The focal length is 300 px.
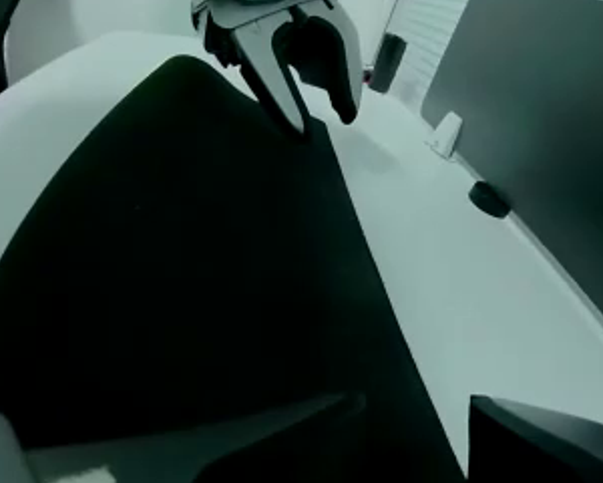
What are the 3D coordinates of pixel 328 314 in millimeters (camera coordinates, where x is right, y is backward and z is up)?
(13, -160, -38)

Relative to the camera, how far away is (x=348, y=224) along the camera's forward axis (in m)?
0.222

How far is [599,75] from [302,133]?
270 mm

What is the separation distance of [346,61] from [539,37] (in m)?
0.219

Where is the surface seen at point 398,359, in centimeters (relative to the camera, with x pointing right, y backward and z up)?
(4.6, -14.4, -6.1)

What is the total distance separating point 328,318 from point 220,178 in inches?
5.29

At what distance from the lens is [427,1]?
1.673 ft

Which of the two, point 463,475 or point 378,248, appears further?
point 378,248

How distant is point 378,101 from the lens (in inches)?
20.85

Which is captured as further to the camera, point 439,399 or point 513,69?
point 513,69

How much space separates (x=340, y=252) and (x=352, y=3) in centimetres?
203.8

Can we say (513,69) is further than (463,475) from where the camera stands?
Yes

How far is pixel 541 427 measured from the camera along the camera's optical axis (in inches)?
1.96

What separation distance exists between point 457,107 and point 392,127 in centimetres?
10.1

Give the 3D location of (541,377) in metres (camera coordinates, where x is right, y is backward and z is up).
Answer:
(0.142, -0.138, -0.088)

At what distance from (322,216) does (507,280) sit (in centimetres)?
15.8

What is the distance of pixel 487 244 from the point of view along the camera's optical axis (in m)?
0.242

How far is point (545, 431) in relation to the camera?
0.048 meters

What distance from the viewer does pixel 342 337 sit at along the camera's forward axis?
0.150 m

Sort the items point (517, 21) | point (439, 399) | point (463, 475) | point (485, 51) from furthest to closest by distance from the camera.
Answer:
point (485, 51), point (517, 21), point (439, 399), point (463, 475)

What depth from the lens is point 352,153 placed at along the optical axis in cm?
32.9

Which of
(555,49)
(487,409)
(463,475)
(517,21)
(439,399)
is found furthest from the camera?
(517,21)

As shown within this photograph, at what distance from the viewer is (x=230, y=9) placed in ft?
0.675
